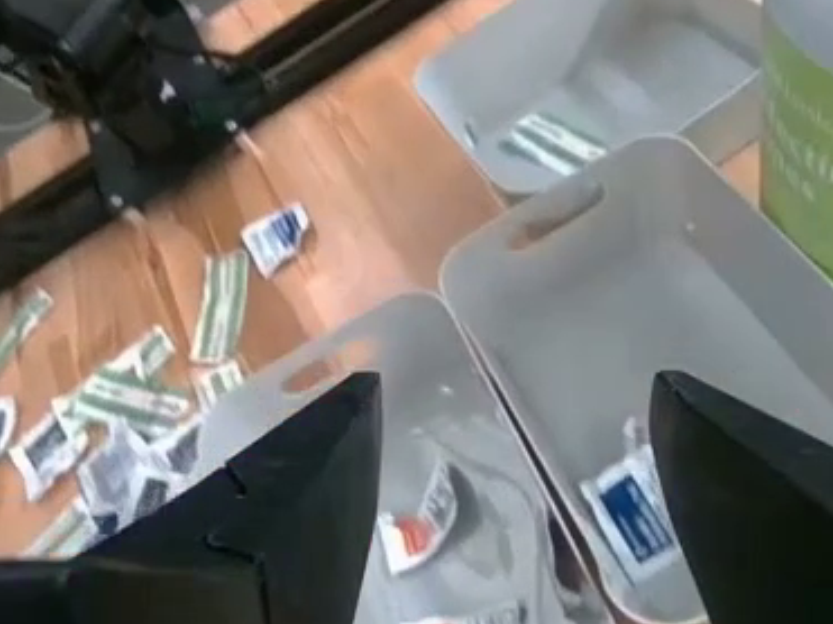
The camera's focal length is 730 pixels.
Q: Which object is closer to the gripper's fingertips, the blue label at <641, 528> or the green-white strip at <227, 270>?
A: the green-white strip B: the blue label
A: B
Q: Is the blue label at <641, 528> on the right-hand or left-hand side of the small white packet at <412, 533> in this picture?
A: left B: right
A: B
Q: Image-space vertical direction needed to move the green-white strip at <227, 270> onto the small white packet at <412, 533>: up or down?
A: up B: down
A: B
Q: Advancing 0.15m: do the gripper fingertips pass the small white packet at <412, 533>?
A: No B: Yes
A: A
